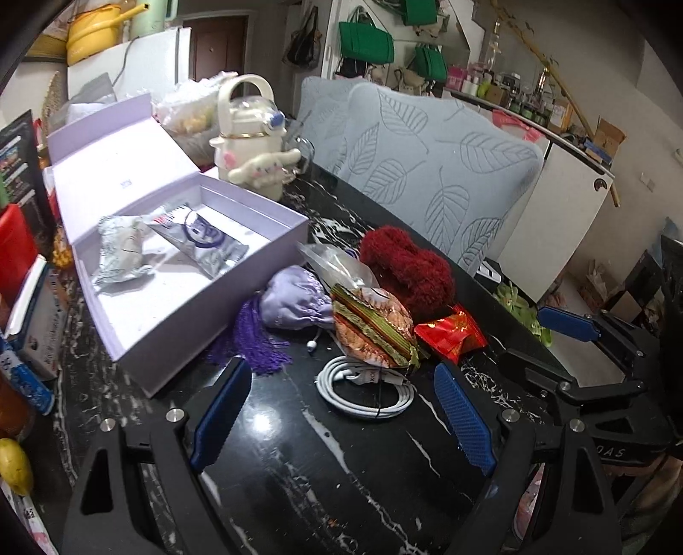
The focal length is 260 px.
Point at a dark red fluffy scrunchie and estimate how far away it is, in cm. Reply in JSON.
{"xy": [416, 274], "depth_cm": 21.6}
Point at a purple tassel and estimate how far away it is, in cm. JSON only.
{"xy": [245, 338], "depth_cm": 20.5}
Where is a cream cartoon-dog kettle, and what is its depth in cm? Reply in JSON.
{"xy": [255, 156], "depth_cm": 28.4}
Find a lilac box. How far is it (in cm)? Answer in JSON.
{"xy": [145, 340], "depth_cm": 14.4}
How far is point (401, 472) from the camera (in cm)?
15.6
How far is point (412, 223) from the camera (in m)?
0.485
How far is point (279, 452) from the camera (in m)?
0.158
